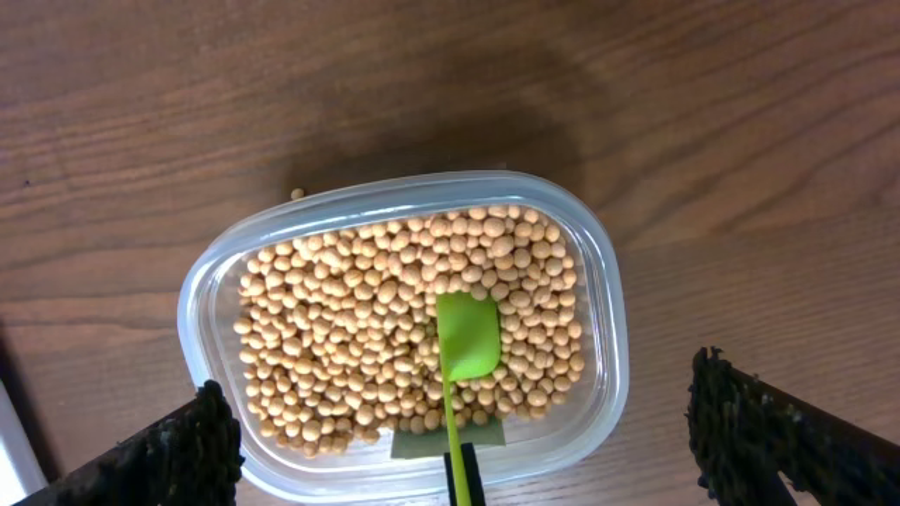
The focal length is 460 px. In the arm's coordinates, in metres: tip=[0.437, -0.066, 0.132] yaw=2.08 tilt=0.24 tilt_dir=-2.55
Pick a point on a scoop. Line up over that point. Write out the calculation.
Scoop: at (467, 315)
Where the gripper would land: (450, 302)
Error right in the picture ≈ 0.006 m
Error up in the picture ≈ -0.005 m
Picture right, in the arm's axes = (cos(yaw), sin(yaw)) = (cos(2.08), sin(2.08)) = (-0.487, 0.873)
Picture up, in the arm's axes = (-sin(yaw), cos(yaw)) = (-0.873, -0.487)
Move = error right × picture right + error up × picture up = 0.006 × (-0.487, 0.873) + (-0.005) × (-0.873, -0.487) = (0.001, 0.008) m
Target = tip + move = (0.437, -0.066) + (0.001, 0.008) = (0.438, -0.058) m
Distance to move = √(0.001² + 0.008²) = 0.008 m
Lined up before moving (within 0.02 m)? 0.008 < 0.02, so yes
